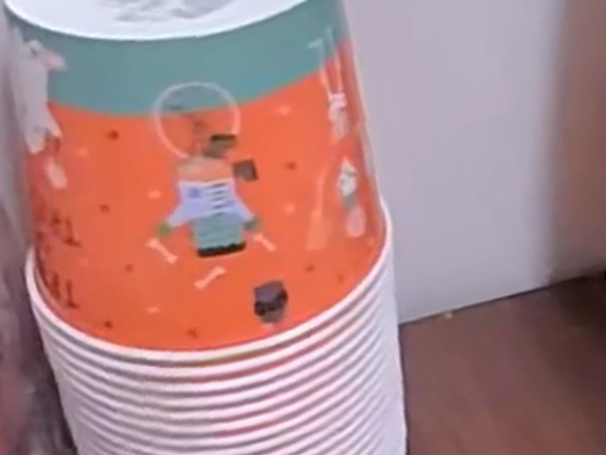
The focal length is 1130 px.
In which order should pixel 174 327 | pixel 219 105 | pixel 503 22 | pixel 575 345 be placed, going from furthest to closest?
pixel 503 22 → pixel 575 345 → pixel 174 327 → pixel 219 105

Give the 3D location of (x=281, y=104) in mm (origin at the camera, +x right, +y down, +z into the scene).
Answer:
(-8, -47, 434)

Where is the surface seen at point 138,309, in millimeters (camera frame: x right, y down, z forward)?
(-65, 33, 465)

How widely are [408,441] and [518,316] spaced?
0.124 m

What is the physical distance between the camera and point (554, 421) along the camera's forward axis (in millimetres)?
601

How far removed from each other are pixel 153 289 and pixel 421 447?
8.41 inches

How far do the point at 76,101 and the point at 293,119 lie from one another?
8.0 cm

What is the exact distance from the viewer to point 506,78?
88.5cm

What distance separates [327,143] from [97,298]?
0.111 meters

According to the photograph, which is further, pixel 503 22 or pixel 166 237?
pixel 503 22

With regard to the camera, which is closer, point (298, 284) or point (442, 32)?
point (298, 284)

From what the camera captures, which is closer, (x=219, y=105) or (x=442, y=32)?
(x=219, y=105)

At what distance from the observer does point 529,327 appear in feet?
2.199

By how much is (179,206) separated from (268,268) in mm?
46

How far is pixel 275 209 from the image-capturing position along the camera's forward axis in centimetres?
45.0

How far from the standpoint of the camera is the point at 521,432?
599mm

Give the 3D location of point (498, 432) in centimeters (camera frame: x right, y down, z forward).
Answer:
(10.5, 11.1, 60.3)

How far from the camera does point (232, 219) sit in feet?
1.454

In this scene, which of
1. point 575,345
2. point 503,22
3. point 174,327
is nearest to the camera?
point 174,327

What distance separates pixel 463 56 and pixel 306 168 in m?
0.468

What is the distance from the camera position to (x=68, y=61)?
0.425 meters

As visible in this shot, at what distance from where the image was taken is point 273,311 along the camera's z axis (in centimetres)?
46.8

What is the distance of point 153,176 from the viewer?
43.2 cm
